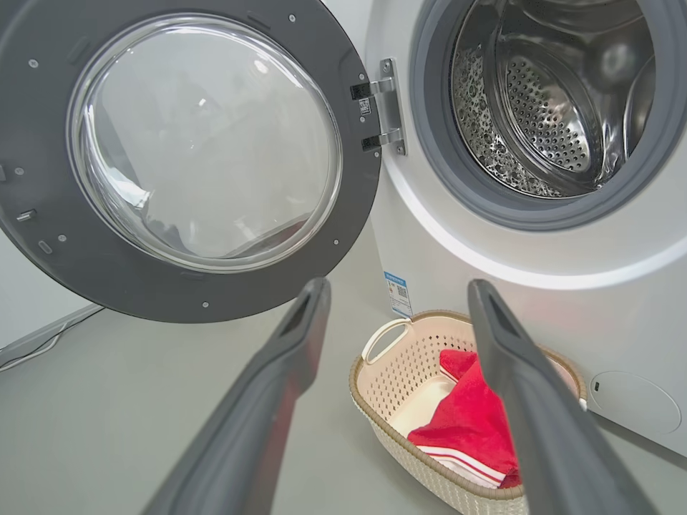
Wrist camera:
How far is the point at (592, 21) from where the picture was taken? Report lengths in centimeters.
50.6 cm
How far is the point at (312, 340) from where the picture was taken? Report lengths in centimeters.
9.0 cm
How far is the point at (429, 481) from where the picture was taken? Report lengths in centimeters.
40.9 cm
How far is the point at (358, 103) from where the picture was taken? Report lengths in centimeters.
49.1 cm
